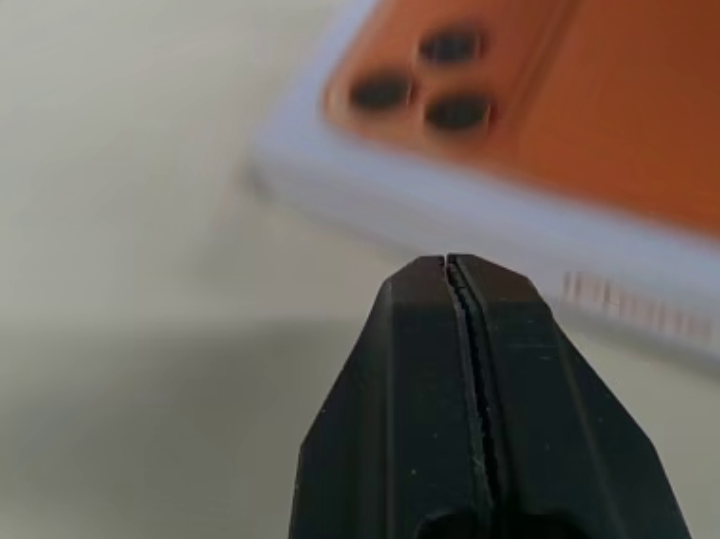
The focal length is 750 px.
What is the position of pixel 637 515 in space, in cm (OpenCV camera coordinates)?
(2.2, 1.9, 5.9)

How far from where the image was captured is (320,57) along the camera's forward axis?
17.2cm

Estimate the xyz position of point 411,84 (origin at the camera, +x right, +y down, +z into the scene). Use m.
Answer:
(0.011, -0.041, 0.162)

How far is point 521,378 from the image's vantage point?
6.7cm

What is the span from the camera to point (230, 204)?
18.0 centimetres

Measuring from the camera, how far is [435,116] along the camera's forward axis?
0.511 ft

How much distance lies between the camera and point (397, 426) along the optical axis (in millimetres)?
62

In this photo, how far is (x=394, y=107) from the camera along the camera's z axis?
0.16 meters

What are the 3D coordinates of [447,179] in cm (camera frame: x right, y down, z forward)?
(1.7, -1.8, 14.7)

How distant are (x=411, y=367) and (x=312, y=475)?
0.041 feet

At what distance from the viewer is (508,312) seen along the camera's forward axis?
0.244ft

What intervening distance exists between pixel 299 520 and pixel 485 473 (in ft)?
0.05

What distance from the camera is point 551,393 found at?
6.6cm

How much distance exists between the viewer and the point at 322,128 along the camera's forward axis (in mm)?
161

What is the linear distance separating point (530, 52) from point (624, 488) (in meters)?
0.12
